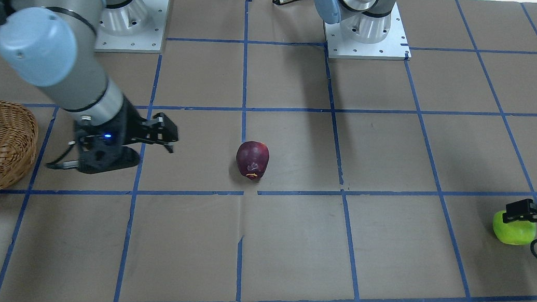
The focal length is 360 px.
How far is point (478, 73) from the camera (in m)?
1.081
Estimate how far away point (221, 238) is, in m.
0.798
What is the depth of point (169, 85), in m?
0.996
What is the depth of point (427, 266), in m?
0.790
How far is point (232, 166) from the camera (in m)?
0.881
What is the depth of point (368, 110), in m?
0.987
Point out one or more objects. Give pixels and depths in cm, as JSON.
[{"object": "dark red apple", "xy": [251, 156], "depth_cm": 82.8}, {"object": "green apple", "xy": [516, 232], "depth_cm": 76.9}, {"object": "woven wicker basket", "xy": [6, 134], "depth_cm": 88.5}]
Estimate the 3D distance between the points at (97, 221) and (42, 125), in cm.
31.3
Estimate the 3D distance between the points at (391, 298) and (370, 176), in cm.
27.9
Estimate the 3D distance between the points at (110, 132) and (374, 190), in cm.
61.0
